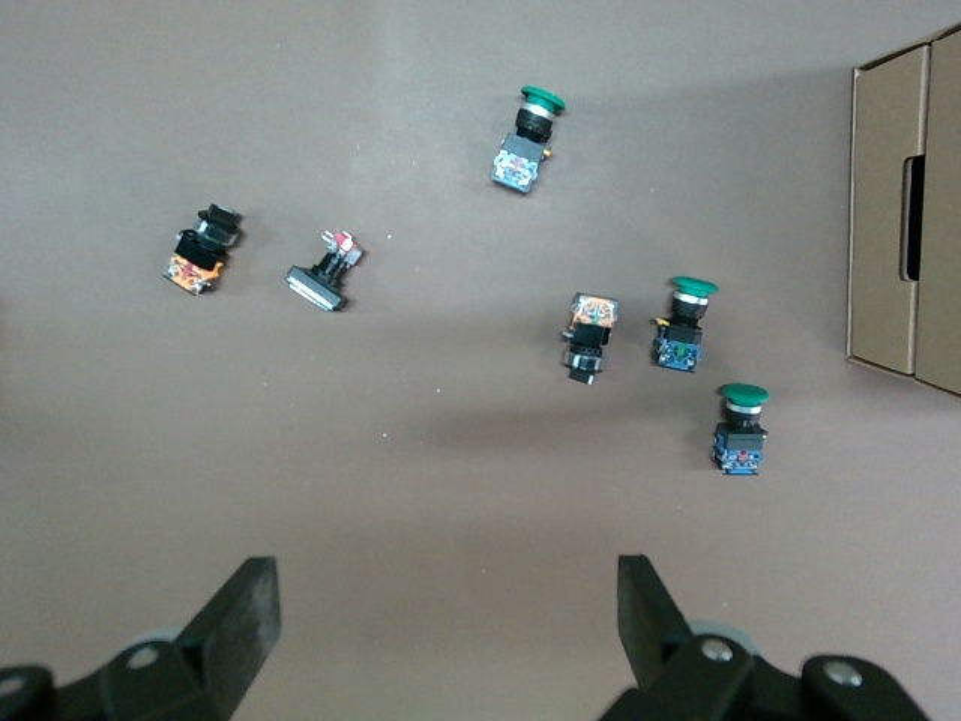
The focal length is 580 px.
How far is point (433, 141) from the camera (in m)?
0.493
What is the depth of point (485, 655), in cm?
60.0
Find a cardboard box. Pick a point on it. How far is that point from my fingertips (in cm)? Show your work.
Where the fingertips would meet: at (446, 574), depth: about 16.4 cm
Cardboard box: at (906, 134), depth: about 41.5 cm
Forward = object depth - fingertip depth = 41.5 - 16.4 = 25.1 cm
Right of the fingertips: about 31.5 cm
Down from the fingertips: about -22.4 cm
Total distance = sqrt(forward^2 + right^2 + down^2) = sqrt(25.1^2 + 31.5^2 + (-22.4)^2) = 46.1 cm
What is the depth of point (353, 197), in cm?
50.5
